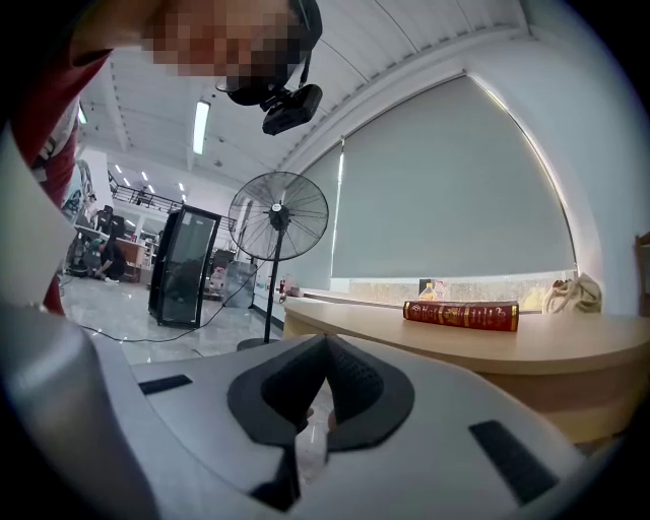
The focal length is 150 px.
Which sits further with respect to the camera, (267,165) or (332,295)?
(267,165)

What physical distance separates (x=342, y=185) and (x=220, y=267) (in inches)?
117.89

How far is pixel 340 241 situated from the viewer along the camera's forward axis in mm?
1451

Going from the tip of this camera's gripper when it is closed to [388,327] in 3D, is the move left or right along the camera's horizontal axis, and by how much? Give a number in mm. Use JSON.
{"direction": "right", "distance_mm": 127}

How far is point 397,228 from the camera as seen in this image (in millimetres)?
1037

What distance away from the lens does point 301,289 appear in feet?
5.86

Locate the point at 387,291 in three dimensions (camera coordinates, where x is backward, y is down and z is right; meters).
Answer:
(-1.050, 0.247, 0.431)

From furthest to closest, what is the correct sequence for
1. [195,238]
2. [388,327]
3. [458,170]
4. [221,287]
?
[221,287] → [195,238] → [458,170] → [388,327]

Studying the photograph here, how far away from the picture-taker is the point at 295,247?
3.531 ft

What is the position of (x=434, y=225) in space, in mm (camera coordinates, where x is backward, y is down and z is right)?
(-842, -197, 667)

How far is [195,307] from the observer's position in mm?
1045

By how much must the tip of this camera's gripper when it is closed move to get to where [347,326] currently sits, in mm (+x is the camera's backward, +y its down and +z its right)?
(-163, 75, 45)

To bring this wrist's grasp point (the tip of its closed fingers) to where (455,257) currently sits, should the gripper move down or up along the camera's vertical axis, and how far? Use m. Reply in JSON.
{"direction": "up", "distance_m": 0.053}

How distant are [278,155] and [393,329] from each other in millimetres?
3316

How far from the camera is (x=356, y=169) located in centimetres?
149.4

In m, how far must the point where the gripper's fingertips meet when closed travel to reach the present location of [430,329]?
0.27

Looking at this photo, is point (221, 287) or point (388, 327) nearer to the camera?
point (388, 327)

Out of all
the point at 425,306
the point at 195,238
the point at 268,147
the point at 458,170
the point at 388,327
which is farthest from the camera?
the point at 268,147

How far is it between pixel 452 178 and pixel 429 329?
1043 millimetres

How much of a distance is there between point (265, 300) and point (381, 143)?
2.38 metres

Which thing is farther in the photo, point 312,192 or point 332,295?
point 332,295

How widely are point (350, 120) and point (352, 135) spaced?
0.654 feet

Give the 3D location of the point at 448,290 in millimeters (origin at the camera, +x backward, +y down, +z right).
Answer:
(-747, 193, 699)

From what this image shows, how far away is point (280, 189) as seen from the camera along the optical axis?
46.13 inches

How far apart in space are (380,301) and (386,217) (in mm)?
633

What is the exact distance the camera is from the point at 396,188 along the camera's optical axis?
3.601ft

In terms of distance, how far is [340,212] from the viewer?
1543mm
